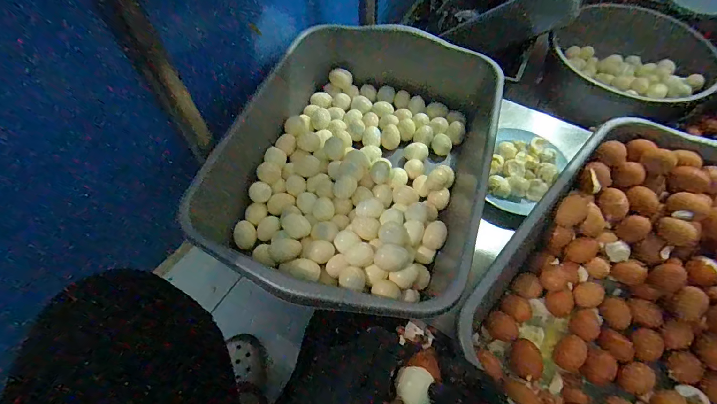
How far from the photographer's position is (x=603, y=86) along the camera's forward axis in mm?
1039

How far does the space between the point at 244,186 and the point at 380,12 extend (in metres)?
0.728

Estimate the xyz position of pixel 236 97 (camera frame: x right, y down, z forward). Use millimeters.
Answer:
(-216, -184, 631)

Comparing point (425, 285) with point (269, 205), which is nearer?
point (425, 285)

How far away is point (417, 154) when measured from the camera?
759mm

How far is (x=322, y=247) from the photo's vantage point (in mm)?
604

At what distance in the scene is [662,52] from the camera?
105.3 centimetres

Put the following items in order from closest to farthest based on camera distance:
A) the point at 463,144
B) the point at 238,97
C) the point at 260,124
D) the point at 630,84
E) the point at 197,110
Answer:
the point at 197,110, the point at 238,97, the point at 260,124, the point at 463,144, the point at 630,84

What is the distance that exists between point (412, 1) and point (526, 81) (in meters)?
0.430

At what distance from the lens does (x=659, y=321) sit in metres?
0.566

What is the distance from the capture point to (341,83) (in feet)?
2.732

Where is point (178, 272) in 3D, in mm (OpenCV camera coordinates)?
(-411, 160, 815)

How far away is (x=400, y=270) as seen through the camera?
574mm

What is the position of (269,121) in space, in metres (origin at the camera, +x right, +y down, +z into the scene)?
(-0.182, -0.163, 0.729)

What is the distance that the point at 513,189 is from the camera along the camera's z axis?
0.720 metres

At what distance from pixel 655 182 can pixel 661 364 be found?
28.9 centimetres

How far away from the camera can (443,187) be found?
697 mm

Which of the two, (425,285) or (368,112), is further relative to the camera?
(368,112)

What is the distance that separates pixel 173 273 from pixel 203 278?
69mm

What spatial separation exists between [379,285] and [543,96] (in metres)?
0.890

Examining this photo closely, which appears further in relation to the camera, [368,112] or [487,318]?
[368,112]

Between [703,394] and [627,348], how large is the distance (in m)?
0.102

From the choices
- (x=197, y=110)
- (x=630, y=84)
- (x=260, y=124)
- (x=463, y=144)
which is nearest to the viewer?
(x=197, y=110)
